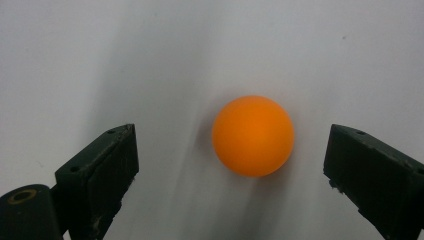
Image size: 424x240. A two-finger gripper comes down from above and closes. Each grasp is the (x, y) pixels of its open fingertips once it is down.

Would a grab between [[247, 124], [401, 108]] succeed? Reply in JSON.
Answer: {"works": false, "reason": "finger_hits_object"}

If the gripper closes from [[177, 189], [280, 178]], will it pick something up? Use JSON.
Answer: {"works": false, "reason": "slips"}

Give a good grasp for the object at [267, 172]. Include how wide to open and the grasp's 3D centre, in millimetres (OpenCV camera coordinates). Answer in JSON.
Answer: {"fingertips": [[201, 144], [307, 124]], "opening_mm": 61, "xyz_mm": [23, 8, 124]}

